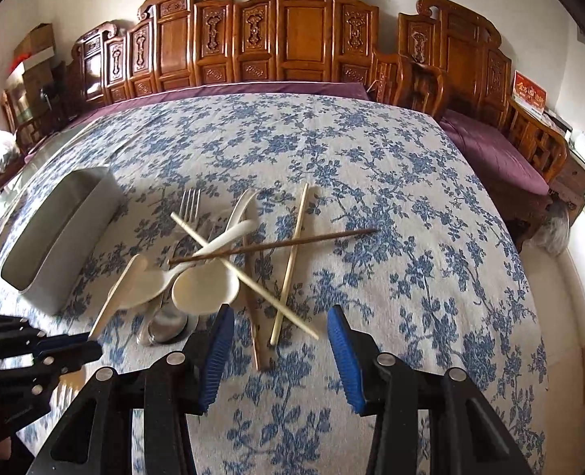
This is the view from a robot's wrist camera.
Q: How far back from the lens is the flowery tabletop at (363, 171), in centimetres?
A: About 33.2 centimetres.
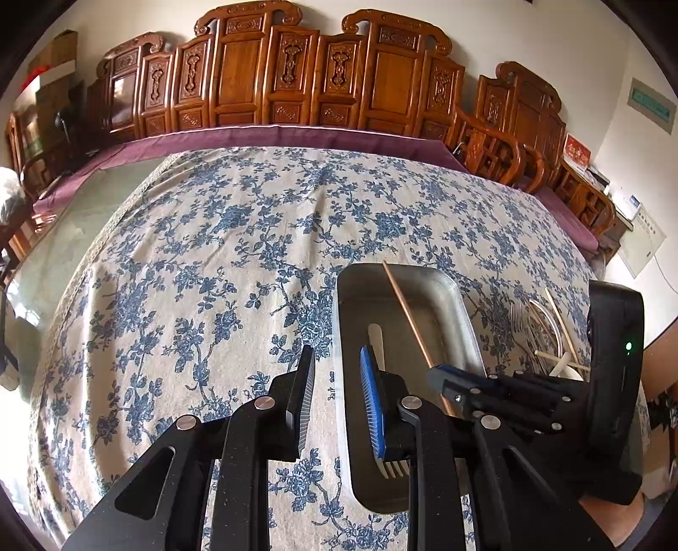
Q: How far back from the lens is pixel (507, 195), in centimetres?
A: About 56.5 centimetres.
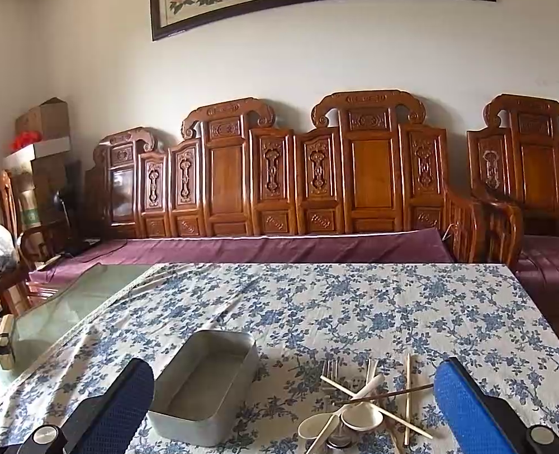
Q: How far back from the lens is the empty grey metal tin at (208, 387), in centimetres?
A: About 50.6 centimetres.
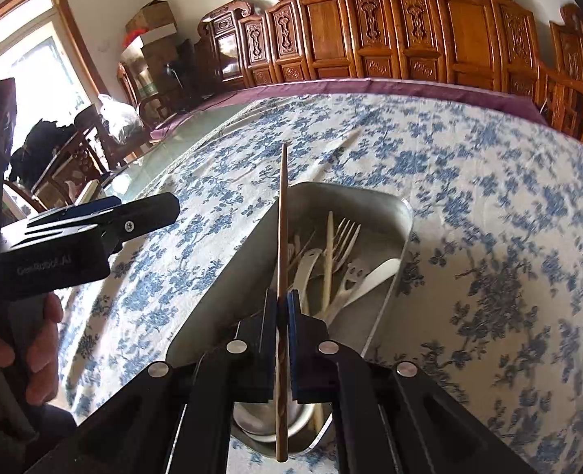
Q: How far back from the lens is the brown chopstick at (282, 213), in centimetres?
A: About 15.5 centimetres.
